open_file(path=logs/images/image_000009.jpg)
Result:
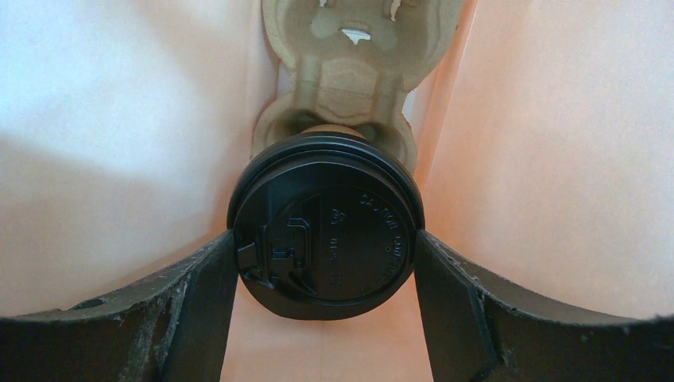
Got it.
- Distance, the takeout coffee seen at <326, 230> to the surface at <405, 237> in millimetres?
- 31 mm
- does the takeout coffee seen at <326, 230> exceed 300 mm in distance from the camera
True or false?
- false
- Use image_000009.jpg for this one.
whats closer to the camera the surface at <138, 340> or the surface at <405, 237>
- the surface at <138, 340>
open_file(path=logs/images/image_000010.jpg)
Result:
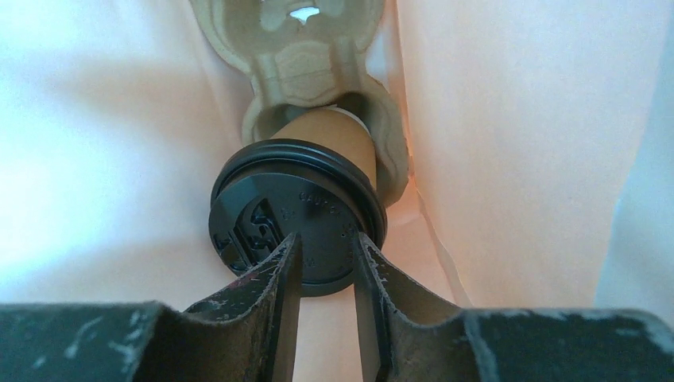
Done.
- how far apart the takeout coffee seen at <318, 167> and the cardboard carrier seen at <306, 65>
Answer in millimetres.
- 109 mm
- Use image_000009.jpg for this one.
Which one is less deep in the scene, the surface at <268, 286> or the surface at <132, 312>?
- the surface at <132, 312>
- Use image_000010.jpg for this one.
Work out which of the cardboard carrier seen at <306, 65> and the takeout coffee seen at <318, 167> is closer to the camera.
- the takeout coffee
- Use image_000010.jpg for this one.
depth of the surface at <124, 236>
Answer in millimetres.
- 215 mm
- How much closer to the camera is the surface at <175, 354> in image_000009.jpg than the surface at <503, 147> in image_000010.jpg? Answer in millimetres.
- 115 mm
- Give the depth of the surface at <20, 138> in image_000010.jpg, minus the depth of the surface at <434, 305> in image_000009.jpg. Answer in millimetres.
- 51 mm
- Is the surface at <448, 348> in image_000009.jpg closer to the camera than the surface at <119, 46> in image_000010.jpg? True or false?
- true
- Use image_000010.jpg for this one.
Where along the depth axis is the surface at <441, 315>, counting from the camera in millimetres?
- 68 mm
